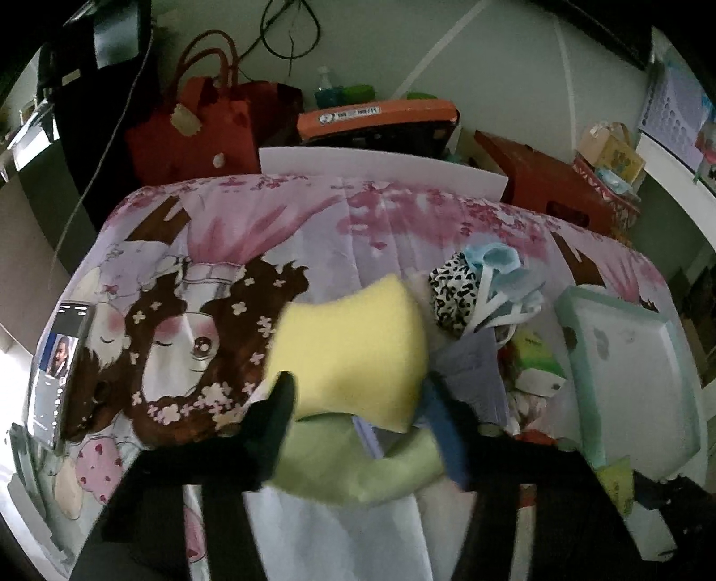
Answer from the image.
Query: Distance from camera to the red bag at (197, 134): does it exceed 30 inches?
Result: no
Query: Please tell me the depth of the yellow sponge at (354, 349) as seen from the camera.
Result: 13.1 centimeters
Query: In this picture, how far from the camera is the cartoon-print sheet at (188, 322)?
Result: 20.8 centimeters
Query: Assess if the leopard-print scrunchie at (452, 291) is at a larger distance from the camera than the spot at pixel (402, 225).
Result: no
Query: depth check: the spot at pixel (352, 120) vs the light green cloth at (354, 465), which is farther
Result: the spot at pixel (352, 120)
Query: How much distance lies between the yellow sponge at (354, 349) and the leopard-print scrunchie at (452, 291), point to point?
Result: 8.6 centimeters
